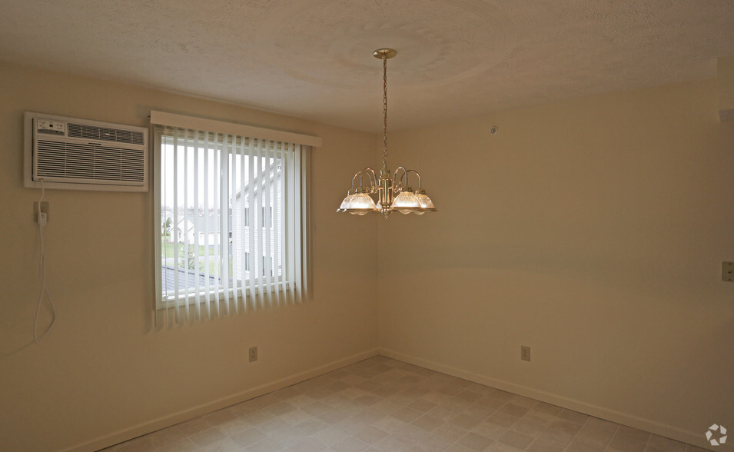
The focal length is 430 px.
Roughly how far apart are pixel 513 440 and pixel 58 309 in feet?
10.3

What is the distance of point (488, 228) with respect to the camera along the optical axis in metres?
3.94

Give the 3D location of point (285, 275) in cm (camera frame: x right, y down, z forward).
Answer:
(-76, 46, 395)

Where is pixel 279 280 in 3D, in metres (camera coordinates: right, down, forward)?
(-0.81, 0.51, 3.92)

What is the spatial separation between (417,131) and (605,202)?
76.7 inches

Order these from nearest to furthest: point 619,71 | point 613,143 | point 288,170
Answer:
1. point 619,71
2. point 613,143
3. point 288,170

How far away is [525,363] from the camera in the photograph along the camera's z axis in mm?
3695

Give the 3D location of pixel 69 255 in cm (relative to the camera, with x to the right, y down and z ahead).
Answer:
(-192, 19, 276)

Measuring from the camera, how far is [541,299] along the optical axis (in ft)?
11.8

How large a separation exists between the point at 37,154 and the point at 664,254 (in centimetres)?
419

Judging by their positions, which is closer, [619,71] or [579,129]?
[619,71]

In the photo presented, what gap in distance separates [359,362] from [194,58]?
3358 mm

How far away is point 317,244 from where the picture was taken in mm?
4211

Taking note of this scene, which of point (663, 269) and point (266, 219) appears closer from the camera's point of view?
point (663, 269)

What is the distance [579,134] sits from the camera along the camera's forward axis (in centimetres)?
338

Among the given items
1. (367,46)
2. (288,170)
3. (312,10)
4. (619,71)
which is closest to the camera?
(312,10)

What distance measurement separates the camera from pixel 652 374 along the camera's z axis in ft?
10.0

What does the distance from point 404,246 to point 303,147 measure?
151 centimetres

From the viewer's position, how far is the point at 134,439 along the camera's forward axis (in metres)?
2.98

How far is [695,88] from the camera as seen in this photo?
290cm

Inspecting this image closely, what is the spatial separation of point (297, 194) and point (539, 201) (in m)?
2.15

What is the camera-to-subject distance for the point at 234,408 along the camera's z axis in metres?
3.47

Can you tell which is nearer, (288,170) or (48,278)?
(48,278)
